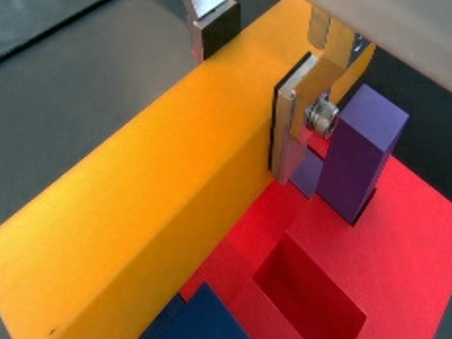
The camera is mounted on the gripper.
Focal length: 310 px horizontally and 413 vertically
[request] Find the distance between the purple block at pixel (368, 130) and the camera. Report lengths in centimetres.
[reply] 16.9 cm
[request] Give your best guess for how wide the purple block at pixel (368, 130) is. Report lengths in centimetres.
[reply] 3.1 cm
